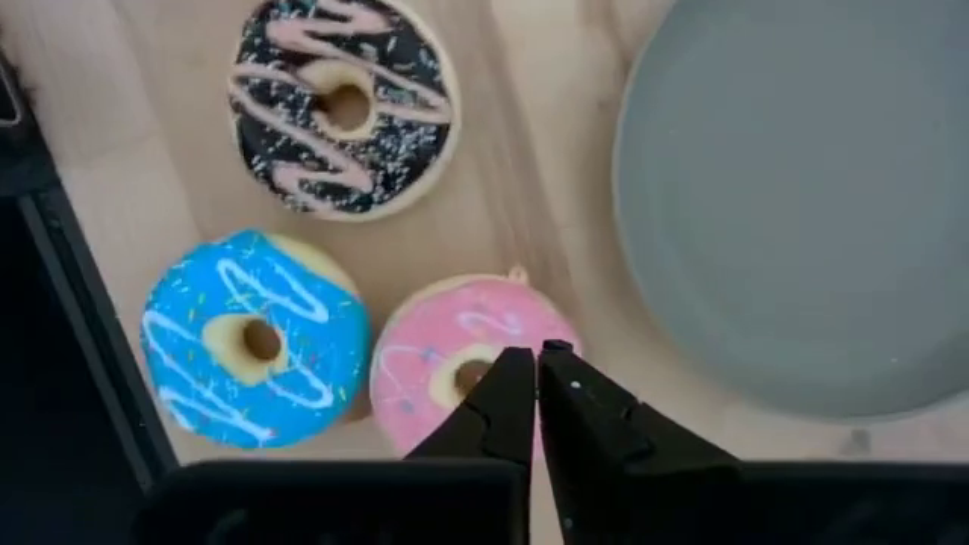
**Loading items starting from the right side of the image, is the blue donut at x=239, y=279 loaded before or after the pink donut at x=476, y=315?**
After

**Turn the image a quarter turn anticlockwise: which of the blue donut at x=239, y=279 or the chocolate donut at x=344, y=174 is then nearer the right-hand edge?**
The blue donut

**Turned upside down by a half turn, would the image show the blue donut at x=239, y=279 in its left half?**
No

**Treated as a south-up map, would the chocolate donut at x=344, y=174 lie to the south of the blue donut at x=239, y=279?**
Yes

